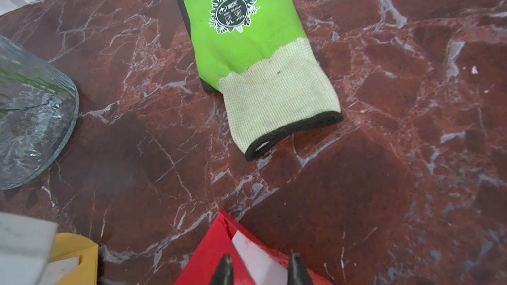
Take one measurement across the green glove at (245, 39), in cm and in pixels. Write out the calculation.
True size ≈ 9.1 cm
Edge pixels: (196, 63), (297, 15)
Apparent size = √((297 - 196)² + (63 - 15)²) = 112 px
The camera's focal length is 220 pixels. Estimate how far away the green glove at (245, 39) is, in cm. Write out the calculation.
Depth = focal length · true size / apparent size = 220 · 9.1 / 112 = 17.9 cm
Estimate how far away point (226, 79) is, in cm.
16.6
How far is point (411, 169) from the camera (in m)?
0.138
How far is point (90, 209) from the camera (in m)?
0.185
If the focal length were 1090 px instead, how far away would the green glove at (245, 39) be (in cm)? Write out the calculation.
Depth = focal length · true size / apparent size = 1090 · 9.1 / 112 = 88.6 cm
